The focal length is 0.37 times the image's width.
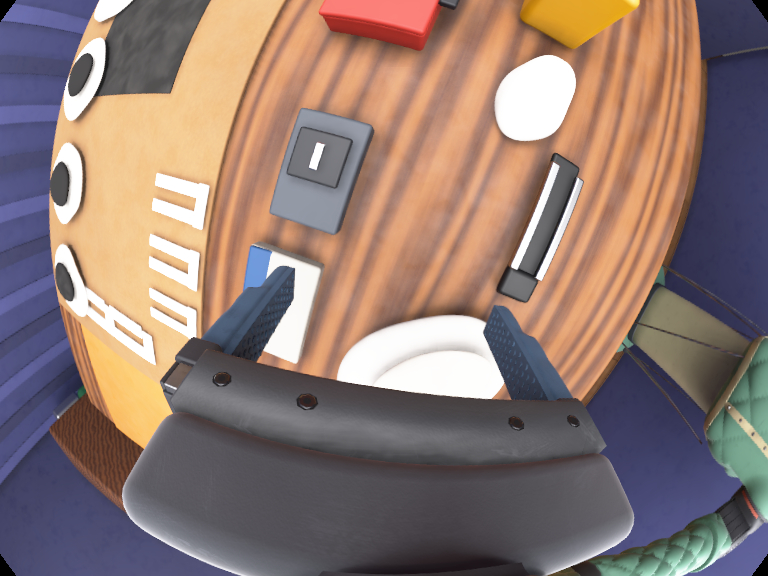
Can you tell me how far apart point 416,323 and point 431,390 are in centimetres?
7.9

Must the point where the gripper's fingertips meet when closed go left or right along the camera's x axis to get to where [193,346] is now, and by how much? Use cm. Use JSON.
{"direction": "left", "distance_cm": 6.5}

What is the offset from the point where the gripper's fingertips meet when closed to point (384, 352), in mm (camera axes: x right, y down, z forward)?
(-5, 69, 175)

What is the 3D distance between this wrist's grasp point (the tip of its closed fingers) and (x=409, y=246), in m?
0.16

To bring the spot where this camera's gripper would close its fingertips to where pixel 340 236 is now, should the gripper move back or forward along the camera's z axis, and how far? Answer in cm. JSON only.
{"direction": "forward", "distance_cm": 15.5}

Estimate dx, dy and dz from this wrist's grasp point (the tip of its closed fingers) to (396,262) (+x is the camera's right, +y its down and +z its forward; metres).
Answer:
(0.008, -0.036, 0.161)

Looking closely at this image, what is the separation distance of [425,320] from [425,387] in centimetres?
7.6

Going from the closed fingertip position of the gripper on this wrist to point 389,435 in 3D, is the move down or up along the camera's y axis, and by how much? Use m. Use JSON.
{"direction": "down", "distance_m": 0.022}

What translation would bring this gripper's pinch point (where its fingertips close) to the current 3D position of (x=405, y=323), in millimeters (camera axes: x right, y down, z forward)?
(19, 34, 172)

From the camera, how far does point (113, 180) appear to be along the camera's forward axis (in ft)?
0.93

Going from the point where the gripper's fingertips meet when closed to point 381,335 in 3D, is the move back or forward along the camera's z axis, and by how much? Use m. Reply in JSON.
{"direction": "forward", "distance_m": 0.180}

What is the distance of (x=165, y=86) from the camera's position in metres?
0.23

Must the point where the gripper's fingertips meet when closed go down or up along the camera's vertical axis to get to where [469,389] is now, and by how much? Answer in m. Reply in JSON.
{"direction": "down", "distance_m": 0.106}

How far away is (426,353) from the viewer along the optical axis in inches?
11.78

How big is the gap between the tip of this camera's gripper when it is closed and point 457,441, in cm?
10.3

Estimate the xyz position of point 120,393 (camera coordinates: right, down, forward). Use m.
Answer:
(-0.701, 0.281, 0.476)

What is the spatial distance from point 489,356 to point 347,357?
176mm

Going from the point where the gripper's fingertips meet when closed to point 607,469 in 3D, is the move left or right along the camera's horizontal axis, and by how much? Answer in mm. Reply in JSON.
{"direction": "right", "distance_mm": 50}

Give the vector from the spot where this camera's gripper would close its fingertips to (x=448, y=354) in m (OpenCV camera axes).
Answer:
(0.063, 0.063, 0.138)

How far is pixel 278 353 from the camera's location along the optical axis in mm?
344
